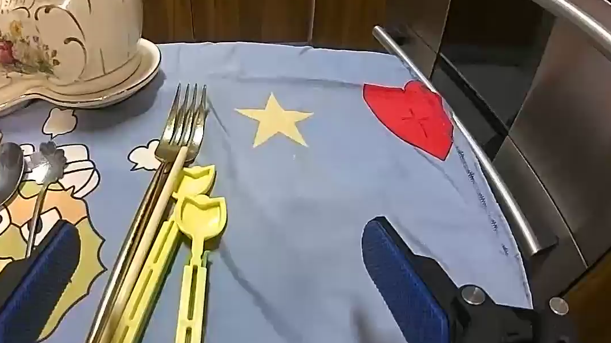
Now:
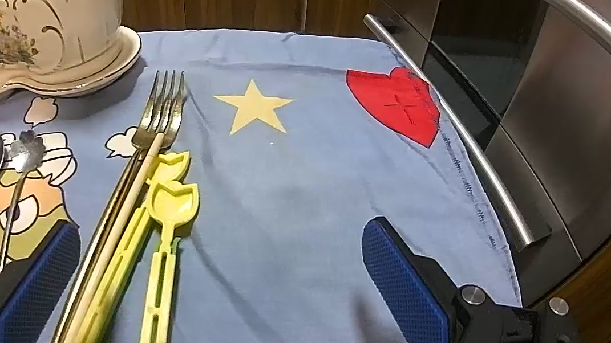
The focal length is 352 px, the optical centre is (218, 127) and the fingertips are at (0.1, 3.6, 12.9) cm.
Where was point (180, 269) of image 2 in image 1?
[210, 282]
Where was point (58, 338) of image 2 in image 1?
out of view
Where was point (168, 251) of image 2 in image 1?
[199, 264]
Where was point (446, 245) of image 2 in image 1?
[462, 255]
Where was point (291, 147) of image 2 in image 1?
[312, 160]
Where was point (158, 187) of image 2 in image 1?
[185, 200]
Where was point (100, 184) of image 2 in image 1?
[124, 197]
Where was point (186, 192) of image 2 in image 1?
[213, 206]
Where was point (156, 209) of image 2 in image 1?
[184, 223]
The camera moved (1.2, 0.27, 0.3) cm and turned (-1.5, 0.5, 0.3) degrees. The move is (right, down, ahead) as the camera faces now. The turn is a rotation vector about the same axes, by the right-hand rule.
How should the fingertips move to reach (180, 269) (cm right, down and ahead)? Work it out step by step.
In image 1: (210, 282)
Lens distortion: small
Corrected for the turn = (210, 282) rotated by (1.5, -0.5, -0.3) degrees = (208, 271)
Shift in x = 208 - 180 = 28 px
Pixels from centre = 208 - 218 = -10 px
Depth = (focal length × move right - pixels from centre × move ahead) / shift = (352 × 1.2 - (-10) × 0.3) / 28 = (422.4 - (-3)) / 28 = 425.4 / 28 = 15.2 cm
Right of the camera ≈ -1.7 cm
Down from the camera ≈ 6.6 cm
From the fingertips = (right, down, depth) - fingertips = (-1.7, 6.6, 15.2) - (0.1, 3.6, 12.9) = (-1.8, 3.0, 2.3) cm
Between the fingers? no
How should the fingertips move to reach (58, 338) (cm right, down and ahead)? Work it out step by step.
In image 1: out of view, so can't triangulate
Depth ≈ 11.6 cm
Right of the camera ≈ -6.7 cm
Down from the camera ≈ 8.8 cm
From the fingertips = (right, down, depth) - fingertips = (-6.7, 8.8, 11.6) - (0.1, 3.6, 12.9) = (-6.8, 5.2, -1.3) cm
Between the fingers? no
